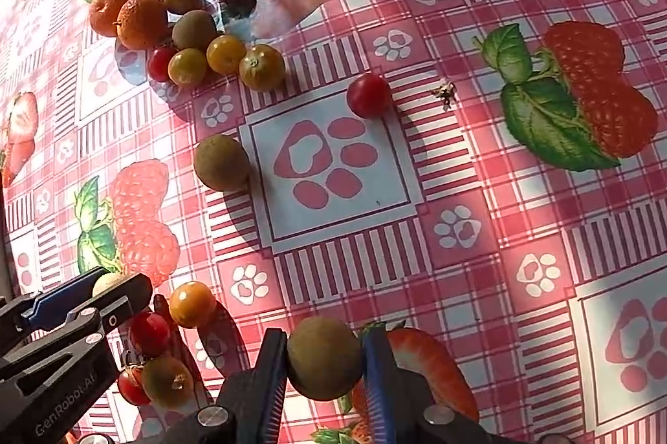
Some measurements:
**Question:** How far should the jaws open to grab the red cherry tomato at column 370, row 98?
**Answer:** about 0.7 in

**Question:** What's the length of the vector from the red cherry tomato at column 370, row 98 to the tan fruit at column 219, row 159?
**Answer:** about 2.8 in

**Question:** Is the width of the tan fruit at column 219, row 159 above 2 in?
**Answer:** no

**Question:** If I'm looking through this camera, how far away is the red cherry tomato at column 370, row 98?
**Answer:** about 6.3 in

